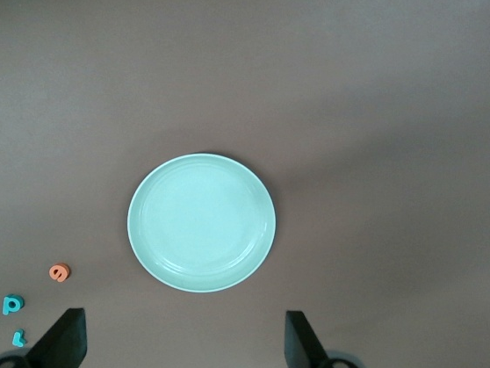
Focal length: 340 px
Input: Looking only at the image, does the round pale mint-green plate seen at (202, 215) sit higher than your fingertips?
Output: yes
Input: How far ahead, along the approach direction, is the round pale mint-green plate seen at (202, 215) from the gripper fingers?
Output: about 0.312 m
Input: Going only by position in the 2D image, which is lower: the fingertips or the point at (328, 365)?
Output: the point at (328, 365)
